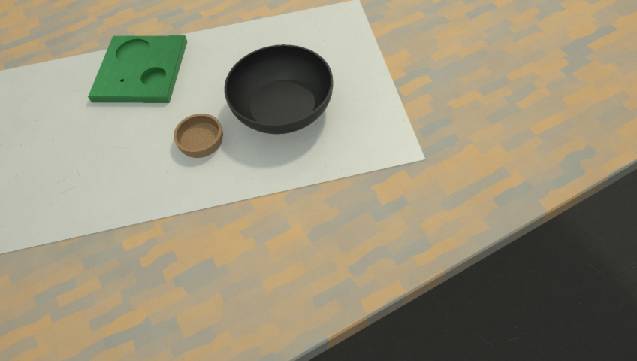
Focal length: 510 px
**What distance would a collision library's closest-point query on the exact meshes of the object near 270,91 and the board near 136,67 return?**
8.4 cm

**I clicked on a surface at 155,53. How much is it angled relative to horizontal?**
0 degrees

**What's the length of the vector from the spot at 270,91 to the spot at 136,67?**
18.2 cm

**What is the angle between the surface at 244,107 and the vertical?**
52 degrees

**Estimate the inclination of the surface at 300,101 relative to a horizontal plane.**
0 degrees

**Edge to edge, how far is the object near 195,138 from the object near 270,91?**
2.0 cm

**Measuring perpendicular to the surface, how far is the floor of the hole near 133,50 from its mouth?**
0.4 cm

